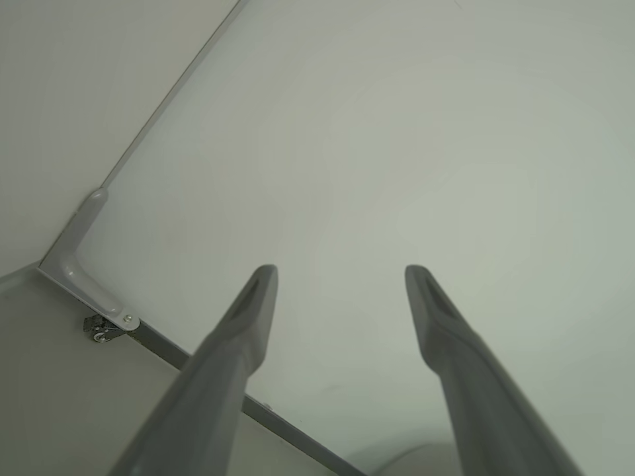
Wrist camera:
Query: Would you say the surface at (80,50) lies more than 70 centimeters from where the camera is?
Result: No
Query: For this image, determine the depth of the surface at (45,241).
Result: Around 53.4 centimeters
Query: Determine whether the surface at (8,168) is positioned farther from the camera than the surface at (15,106).
Result: Yes
Query: Compared with the surface at (210,170), is the surface at (98,119) closer to the camera?
Result: Yes
Query: Depth estimate for the surface at (188,55), please.
Result: Around 46.3 centimeters
Query: What's the as-the-crow-flies distance from the surface at (80,50) to the surface at (45,241)?
Result: Around 35.3 centimeters
